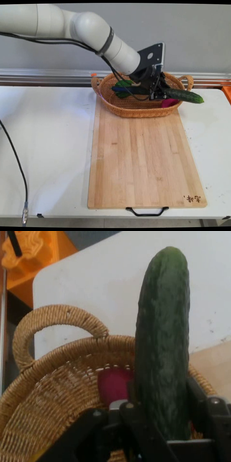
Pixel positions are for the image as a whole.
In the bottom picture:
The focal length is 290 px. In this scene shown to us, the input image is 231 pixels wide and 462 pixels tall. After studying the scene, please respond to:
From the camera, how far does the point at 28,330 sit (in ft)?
0.93

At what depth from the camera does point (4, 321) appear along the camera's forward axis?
0.63 meters

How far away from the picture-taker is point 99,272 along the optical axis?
0.46m

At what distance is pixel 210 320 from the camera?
1.169 ft

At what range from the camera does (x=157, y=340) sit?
15.8 centimetres

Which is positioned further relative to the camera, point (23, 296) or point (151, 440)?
point (23, 296)

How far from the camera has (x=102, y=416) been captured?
0.13 m

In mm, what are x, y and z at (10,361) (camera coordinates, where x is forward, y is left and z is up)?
(614, 222, -31)

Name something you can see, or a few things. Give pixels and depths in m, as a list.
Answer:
- cucumber [163, 342]: 0.158 m

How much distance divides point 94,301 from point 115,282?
0.135ft

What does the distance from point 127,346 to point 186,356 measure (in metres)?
0.13

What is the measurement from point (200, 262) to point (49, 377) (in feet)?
0.81

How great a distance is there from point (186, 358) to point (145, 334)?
2.6cm

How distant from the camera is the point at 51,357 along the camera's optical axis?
316 mm

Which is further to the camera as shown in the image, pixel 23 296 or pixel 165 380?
pixel 23 296

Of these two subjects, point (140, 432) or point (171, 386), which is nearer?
point (140, 432)

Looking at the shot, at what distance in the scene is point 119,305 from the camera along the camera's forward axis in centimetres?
41.2

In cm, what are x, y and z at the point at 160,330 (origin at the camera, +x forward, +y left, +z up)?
(15.9, -2.5, 0.9)
